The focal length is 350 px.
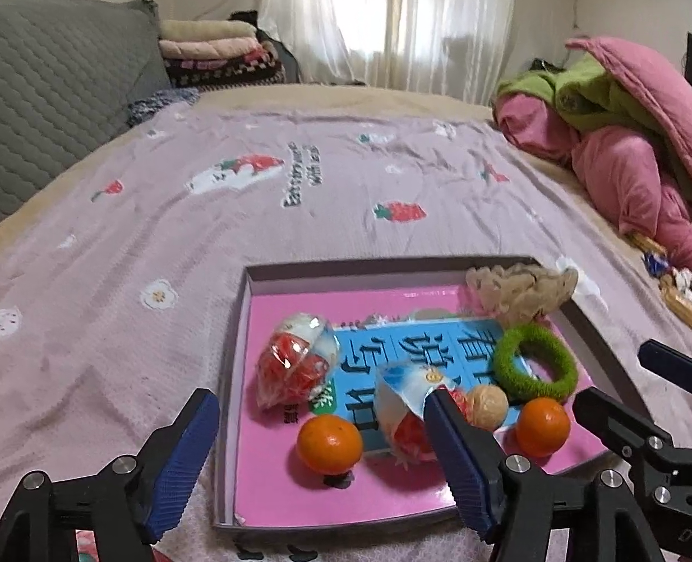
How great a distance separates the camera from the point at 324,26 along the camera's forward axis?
6.764 ft

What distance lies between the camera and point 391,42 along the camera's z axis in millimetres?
2197

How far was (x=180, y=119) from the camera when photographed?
776mm

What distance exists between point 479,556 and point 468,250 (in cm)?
33.7

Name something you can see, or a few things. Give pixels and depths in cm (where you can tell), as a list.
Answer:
- pink quilt (667, 166)
- shallow grey-walled tray (233, 384): 21.5 cm
- tangerine (329, 444): 17.3 cm
- lilac strawberry-print sheet (230, 210): 42.6 cm

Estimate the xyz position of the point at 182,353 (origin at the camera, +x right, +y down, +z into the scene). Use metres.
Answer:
(-0.130, 0.057, 0.249)

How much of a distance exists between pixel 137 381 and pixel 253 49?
184.0 centimetres

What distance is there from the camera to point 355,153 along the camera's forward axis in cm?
61.9

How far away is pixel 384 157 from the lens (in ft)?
2.031

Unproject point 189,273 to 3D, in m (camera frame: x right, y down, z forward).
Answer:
(-0.157, -0.009, 0.324)

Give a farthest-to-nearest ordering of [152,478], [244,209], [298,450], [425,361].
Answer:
1. [244,209]
2. [425,361]
3. [298,450]
4. [152,478]

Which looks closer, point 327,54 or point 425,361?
point 425,361

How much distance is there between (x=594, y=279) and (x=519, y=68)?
3.072 meters

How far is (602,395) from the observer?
0.386ft

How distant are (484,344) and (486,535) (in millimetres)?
235

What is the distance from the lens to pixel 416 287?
33.4cm

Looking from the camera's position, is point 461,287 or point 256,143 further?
point 256,143

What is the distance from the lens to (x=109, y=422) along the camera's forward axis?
0.191m
